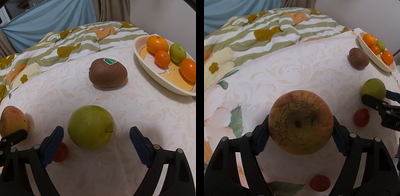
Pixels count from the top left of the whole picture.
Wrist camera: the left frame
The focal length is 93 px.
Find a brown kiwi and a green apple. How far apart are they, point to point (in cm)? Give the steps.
Brown kiwi: at (108, 73), depth: about 13.1 cm
Green apple: at (90, 127), depth: about 8.7 cm
Offset in the image plane: about 7.1 cm
Depth offset = 13.1 - 8.7 = 4.4 cm
Straight-line distance = sqrt(offset in the image plane^2 + depth offset^2) = sqrt(7.1^2 + 4.4^2) = 8.4 cm
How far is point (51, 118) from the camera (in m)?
0.151
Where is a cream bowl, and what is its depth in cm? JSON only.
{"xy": [141, 60], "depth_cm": 13.4}
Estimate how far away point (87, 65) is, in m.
0.193
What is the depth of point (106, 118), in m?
0.095
